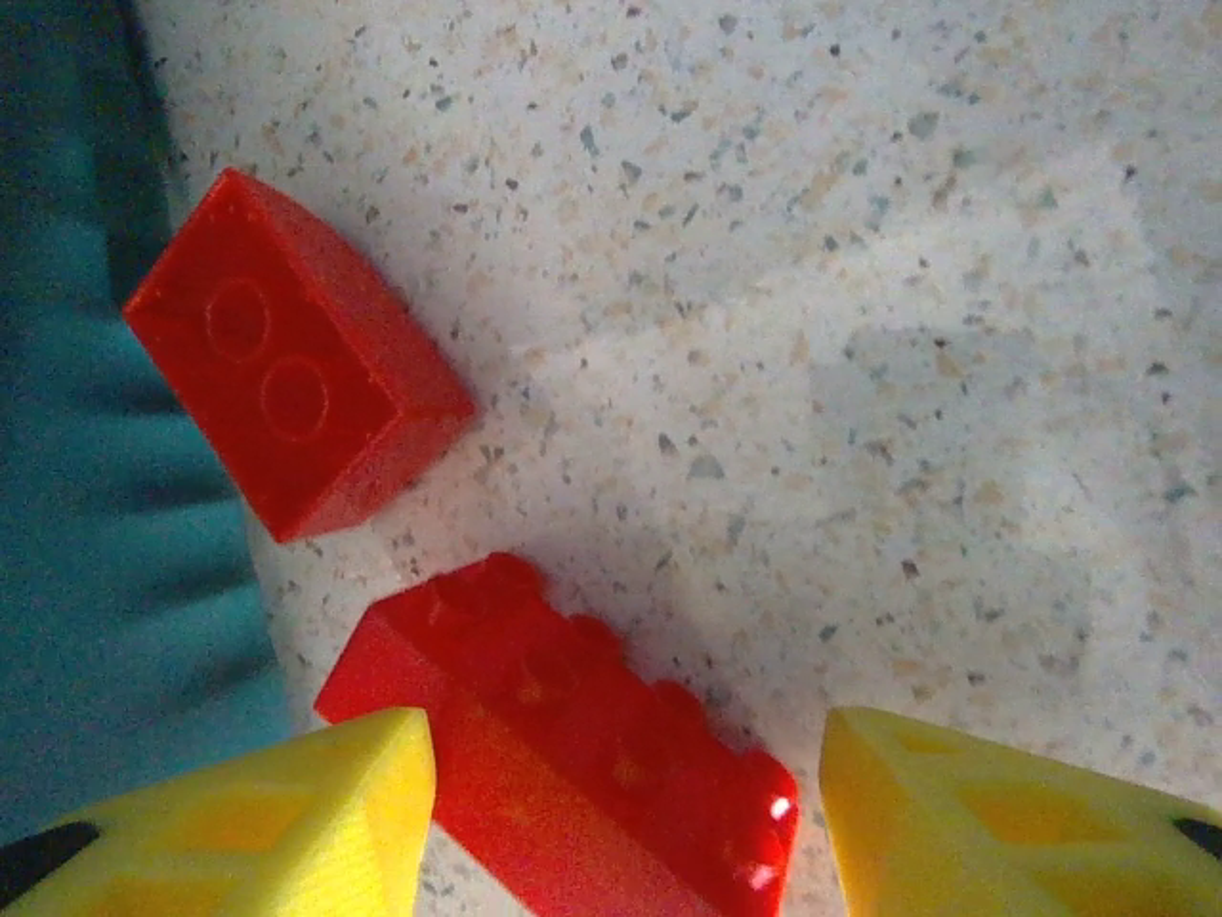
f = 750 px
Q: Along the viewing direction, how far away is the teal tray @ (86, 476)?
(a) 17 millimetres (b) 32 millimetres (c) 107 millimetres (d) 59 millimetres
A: c
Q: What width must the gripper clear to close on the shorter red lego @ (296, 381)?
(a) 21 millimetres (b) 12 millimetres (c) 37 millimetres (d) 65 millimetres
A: c
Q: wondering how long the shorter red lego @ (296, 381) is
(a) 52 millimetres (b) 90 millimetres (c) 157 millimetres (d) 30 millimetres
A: a
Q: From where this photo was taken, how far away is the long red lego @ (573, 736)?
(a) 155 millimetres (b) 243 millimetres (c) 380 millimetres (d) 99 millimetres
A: d
